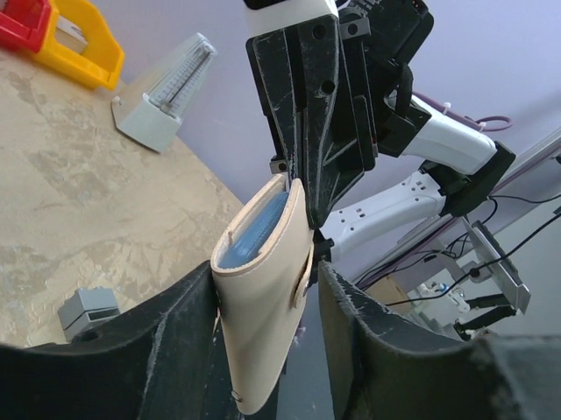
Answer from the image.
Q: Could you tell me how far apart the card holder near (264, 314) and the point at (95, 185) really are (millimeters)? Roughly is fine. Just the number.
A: 379
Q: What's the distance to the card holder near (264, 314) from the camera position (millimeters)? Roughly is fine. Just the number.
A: 140
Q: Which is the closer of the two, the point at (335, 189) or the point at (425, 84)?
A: point at (335, 189)
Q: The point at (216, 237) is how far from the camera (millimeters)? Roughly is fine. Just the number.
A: 591
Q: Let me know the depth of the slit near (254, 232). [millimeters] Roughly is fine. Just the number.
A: 145
